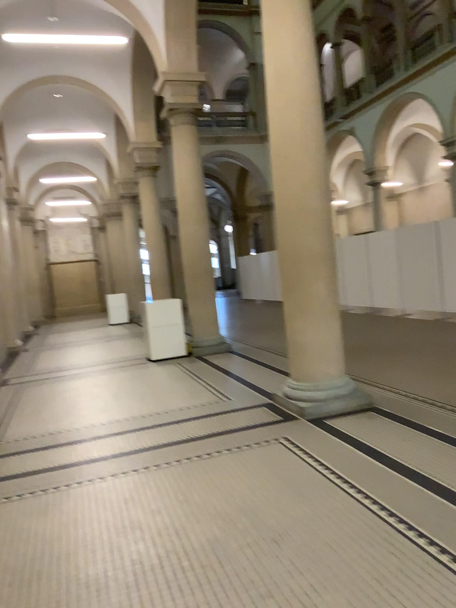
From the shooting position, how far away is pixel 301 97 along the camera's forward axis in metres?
4.51

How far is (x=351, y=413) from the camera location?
4.46m

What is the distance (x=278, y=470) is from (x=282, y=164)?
8.67 ft

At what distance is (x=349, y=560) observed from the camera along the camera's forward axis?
2.37 meters

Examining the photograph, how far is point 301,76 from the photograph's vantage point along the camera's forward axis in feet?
14.8

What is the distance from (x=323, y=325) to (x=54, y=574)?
9.81ft

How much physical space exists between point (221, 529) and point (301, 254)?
103 inches

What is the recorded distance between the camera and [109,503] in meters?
3.23

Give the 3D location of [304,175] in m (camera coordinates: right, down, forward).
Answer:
(0.68, -1.14, 4.59)

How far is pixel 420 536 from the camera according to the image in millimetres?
2502

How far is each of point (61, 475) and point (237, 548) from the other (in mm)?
1806

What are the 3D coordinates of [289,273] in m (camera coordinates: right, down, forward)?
(0.57, -0.27, 4.73)

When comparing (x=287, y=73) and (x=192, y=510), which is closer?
(x=192, y=510)

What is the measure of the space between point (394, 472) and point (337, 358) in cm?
156

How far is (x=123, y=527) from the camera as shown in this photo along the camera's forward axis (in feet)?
9.50

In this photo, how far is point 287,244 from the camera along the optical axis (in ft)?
15.4

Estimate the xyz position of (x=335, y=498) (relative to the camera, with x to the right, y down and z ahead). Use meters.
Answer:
(0.62, 1.15, 2.98)

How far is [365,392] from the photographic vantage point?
479cm

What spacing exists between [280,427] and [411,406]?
1.18 meters
